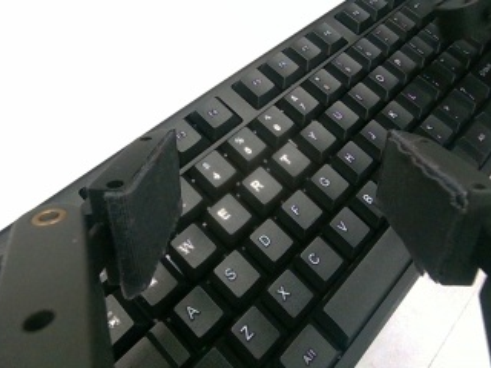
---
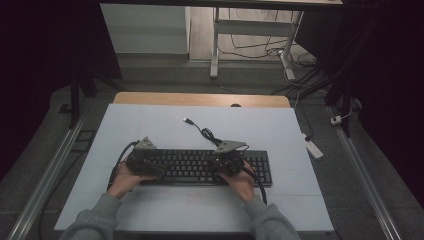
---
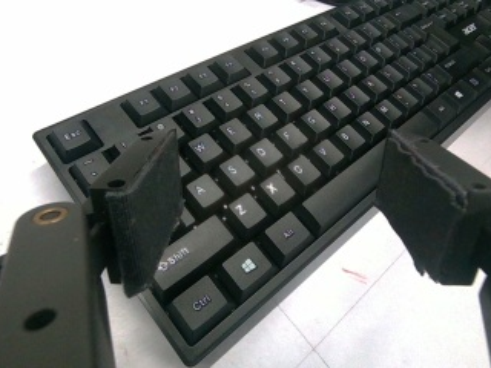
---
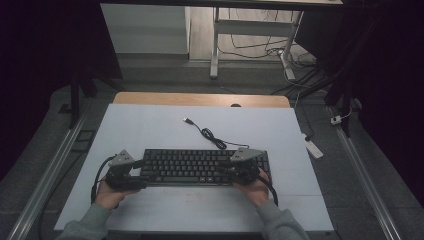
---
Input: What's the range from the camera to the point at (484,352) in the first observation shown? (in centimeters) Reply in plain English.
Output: Along the camera's viewing axis, the point at (484,352) in the first observation shown is 14 cm out.
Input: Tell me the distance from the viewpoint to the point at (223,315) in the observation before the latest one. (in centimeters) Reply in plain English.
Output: The point at (223,315) in the observation before the latest one is at a depth of 13 cm.
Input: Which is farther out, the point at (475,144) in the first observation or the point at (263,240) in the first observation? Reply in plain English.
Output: In terms of distance to the camera, between the point at (475,144) in the first observation and the point at (263,240) in the first observation the larger belongs to the point at (475,144) in the first observation.
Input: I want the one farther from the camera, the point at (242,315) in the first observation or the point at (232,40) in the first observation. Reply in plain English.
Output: Between the point at (242,315) in the first observation and the point at (232,40) in the first observation, the more distant from the lens is the point at (232,40) in the first observation.
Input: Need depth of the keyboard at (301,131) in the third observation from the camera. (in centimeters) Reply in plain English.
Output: The depth at the keyboard at (301,131) in the third observation is 18 cm.
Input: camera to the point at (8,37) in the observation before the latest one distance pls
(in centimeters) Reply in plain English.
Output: The point at (8,37) in the observation before the latest one is at a depth of 21 cm.
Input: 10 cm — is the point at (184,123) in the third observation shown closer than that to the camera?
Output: no
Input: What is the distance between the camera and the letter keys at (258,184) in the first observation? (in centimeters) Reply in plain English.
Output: The picture puts the letter keys at (258,184) in the first observation at a depth of 14 cm.
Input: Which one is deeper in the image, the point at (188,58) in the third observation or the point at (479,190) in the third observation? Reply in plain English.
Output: Checking the point at (479,190) in the third observation against the point at (188,58) in the third observation, the farther from the camera turns out to be the point at (188,58) in the third observation.
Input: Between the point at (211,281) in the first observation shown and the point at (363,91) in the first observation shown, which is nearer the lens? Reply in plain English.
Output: Of the point at (211,281) in the first observation shown and the point at (363,91) in the first observation shown, the one nearer the lens is the point at (211,281) in the first observation shown.
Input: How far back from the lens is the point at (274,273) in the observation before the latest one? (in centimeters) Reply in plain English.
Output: The point at (274,273) in the observation before the latest one is at a depth of 14 cm.
